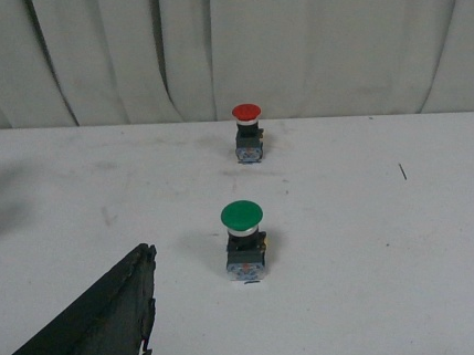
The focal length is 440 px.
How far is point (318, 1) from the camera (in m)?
0.594
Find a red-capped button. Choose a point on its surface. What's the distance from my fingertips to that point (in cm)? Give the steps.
Where the fingertips would meet: pixel (316, 245), depth ≈ 10.0 cm
Red-capped button: pixel (244, 113), depth ≈ 57.8 cm
Forward = object depth - fingertip depth = 57.8 - 10.0 = 47.8 cm
Right of the fingertips ≈ -5.6 cm
Down from the fingertips ≈ -6.7 cm
Distance = √(forward² + right² + down²) = √(47.8² + (-5.6)² + (-6.7)²) = 48.6 cm
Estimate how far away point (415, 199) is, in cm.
53.3
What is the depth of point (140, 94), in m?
0.673
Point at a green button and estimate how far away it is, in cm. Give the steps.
Location: (242, 216)
Opposite edges: (221, 215), (262, 215)
Size in pixels = 262 - 221 = 41 px
Physical size ≈ 3.7 cm
Distance = focal length × physical size / size in pixels = 440 × 3.7 / 41 = 39.7 cm
